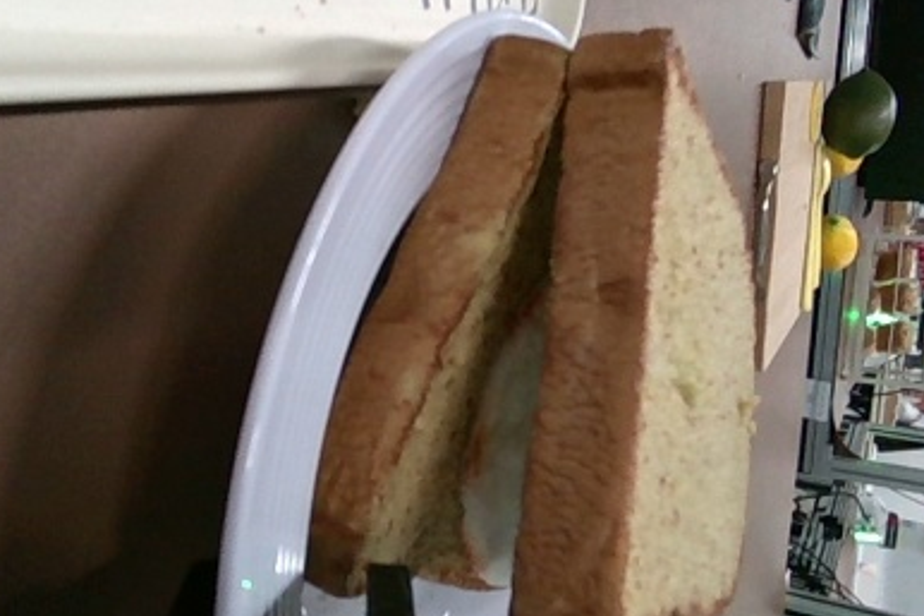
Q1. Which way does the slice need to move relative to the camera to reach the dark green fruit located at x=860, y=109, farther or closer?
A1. Farther.

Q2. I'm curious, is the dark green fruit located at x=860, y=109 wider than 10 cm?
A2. No.

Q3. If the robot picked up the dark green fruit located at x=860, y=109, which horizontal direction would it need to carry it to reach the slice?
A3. Left.

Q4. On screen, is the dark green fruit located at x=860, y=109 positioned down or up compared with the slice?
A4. Up.

